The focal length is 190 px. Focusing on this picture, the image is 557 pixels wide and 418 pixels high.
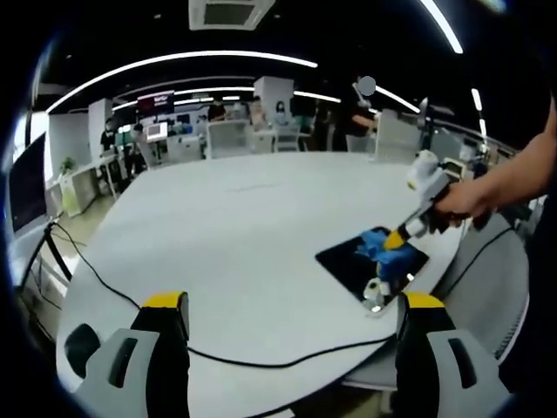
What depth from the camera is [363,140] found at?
5.409 ft

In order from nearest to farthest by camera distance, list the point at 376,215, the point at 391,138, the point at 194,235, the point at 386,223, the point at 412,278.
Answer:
the point at 412,278 → the point at 194,235 → the point at 386,223 → the point at 376,215 → the point at 391,138

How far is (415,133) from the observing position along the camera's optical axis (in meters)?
1.244

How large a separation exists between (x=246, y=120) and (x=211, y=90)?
2.479 metres

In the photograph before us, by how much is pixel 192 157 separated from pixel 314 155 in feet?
7.064

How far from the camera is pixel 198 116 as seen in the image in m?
2.934

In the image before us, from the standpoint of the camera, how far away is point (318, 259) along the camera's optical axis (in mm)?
322

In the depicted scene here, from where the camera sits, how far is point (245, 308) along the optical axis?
0.233 m

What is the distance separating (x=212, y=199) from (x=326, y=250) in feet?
1.272

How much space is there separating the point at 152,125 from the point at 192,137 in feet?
2.514

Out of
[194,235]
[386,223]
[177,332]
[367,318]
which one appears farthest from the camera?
[386,223]

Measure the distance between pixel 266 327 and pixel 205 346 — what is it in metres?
0.086

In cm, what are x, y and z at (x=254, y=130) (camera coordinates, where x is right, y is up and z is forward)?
(-46.1, 149.9, 330.7)

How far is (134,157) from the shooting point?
2.665m

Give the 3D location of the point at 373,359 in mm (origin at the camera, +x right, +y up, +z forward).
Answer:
(115, -188, 149)

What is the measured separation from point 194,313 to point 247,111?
3.929 metres

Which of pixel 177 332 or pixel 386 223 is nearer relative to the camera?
pixel 177 332

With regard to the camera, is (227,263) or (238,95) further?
(238,95)

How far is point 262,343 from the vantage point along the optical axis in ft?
0.607

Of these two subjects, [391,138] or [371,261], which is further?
[391,138]

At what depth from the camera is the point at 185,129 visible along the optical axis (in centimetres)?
289.9

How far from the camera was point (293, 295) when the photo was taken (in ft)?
0.838

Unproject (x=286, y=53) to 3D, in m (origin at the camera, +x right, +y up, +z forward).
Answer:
(0.107, 3.145, 2.771)
